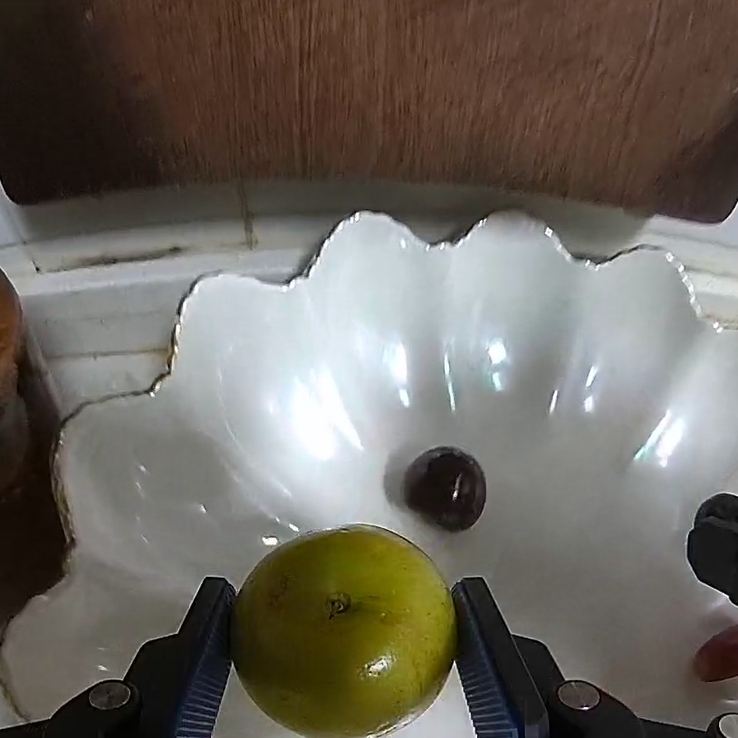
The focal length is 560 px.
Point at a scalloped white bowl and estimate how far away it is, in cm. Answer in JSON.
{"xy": [620, 340], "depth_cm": 20.5}
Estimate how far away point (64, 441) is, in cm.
13.4
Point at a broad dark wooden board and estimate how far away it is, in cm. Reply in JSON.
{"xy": [376, 14], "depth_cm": 11.7}
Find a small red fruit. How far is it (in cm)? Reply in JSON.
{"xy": [729, 651], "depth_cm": 15.1}
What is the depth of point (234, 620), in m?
0.105
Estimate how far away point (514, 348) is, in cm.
21.4
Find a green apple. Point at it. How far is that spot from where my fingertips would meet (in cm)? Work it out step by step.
Where the fingertips would meet: pixel (341, 593), depth ≈ 13.1 cm
Green apple: pixel (344, 634), depth ≈ 9.4 cm
Forward = object depth − fingertip depth = 9.4 − 13.1 = -3.7 cm
Right of the fingertips ≈ 0.1 cm
Down from the fingertips ≈ -0.2 cm
Total distance = √(forward² + right² + down²) = √((-3.7)² + 0.1² + (-0.2)²) = 3.7 cm
